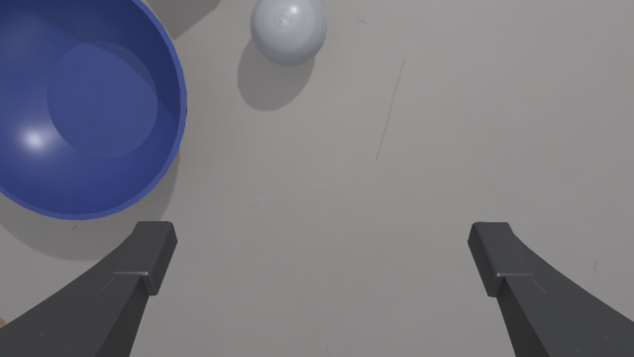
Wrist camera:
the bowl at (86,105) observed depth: 25.3 cm
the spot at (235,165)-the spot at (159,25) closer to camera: The spot at (159,25)
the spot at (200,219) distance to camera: 26.2 cm
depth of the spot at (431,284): 25.7 cm
